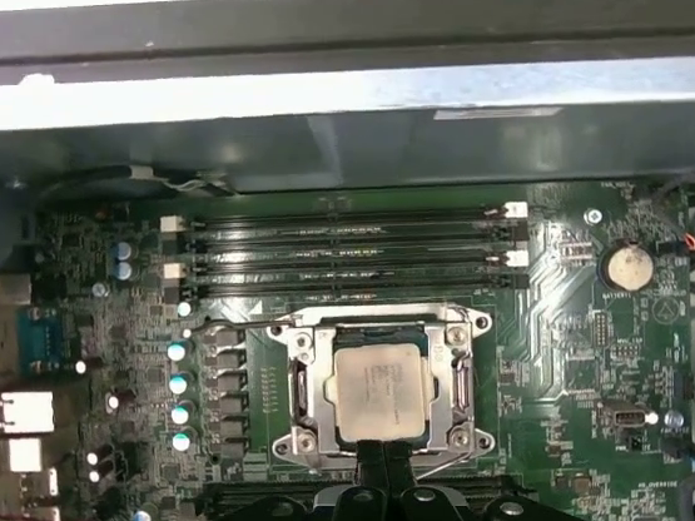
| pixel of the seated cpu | [378, 391] |
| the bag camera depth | Not found |
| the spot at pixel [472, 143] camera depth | 0.156 metres |
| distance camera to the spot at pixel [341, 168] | 0.187 metres |
